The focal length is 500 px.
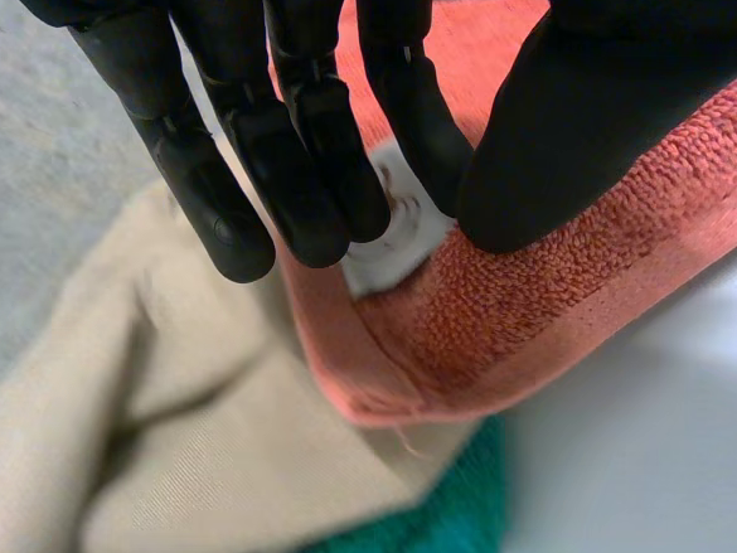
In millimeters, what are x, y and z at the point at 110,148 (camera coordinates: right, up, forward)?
(-246, 123, 470)

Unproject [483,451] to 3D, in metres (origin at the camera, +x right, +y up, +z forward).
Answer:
(0.027, -0.042, 0.117)

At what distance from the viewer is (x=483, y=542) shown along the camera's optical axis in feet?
0.351

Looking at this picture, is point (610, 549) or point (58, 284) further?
point (58, 284)

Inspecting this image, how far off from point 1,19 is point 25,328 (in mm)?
268

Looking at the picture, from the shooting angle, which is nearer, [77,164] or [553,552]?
[553,552]

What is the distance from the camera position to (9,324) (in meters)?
0.445

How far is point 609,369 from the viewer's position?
0.392 feet

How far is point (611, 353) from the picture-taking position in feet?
0.400

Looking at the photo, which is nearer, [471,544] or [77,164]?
[471,544]

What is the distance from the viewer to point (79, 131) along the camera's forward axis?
0.457m

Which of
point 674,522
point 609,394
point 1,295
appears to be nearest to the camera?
point 674,522

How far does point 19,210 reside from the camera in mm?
441

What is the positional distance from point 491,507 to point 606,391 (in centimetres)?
3.9

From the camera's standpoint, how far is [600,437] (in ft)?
0.368

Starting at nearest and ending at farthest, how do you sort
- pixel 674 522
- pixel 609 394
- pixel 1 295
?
pixel 674 522, pixel 609 394, pixel 1 295

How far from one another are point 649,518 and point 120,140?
1.673 ft

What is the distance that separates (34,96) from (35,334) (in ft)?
0.702

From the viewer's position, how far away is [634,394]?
0.369 ft

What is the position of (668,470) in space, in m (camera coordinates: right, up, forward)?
(0.062, -0.040, 0.100)

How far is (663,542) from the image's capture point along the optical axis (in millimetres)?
94

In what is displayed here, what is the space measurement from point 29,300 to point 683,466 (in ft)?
1.680

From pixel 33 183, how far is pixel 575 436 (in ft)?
1.620
